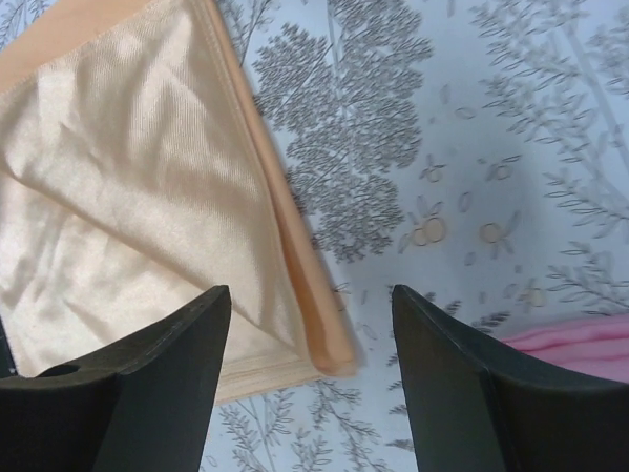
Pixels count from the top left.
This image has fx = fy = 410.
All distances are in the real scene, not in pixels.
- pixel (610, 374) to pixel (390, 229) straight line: 4.1 inches
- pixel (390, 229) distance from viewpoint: 7.8 inches
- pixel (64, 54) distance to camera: 10.2 inches
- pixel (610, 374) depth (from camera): 6.1 inches
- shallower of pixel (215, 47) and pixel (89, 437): pixel (89, 437)
